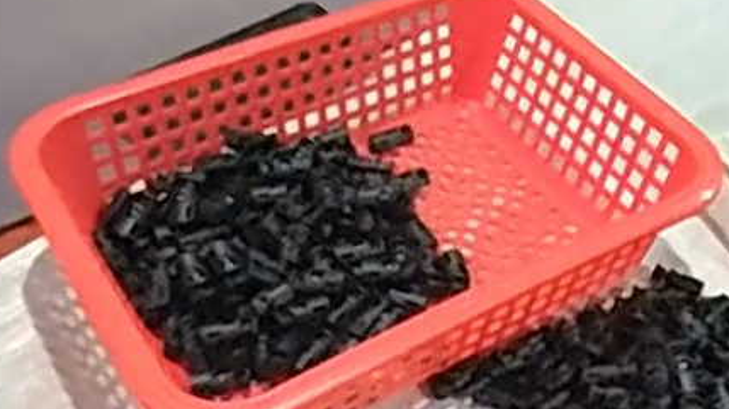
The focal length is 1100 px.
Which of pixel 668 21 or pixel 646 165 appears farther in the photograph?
pixel 668 21

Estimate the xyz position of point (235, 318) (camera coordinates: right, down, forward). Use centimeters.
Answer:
(-6.0, 5.3, 52.4)

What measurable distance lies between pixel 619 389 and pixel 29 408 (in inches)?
10.49

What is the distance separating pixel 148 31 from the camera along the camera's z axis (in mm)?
736

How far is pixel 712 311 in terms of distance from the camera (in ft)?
1.769

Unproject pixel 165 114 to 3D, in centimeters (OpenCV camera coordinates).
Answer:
(-10.1, -4.6, 56.7)

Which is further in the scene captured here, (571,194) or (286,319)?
(571,194)

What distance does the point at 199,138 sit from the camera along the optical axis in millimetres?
583

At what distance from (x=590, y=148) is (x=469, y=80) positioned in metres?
0.095

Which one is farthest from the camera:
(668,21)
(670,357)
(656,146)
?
(668,21)

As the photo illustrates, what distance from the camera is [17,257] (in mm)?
577

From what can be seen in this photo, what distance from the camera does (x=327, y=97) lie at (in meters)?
0.615

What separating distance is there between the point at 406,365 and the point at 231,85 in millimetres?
181

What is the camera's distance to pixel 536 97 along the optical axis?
24.35 inches

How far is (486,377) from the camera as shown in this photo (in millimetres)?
519

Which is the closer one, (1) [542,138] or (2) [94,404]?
(2) [94,404]

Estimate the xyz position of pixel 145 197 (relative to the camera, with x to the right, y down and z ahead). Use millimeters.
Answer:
(-111, -4, 571)

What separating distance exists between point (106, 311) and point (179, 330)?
70mm

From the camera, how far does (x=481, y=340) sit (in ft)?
1.702

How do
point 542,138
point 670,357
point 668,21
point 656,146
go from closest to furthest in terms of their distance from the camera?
point 670,357 < point 656,146 < point 542,138 < point 668,21

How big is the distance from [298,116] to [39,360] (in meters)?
0.185

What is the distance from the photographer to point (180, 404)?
43.6cm

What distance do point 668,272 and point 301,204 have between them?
0.643 feet
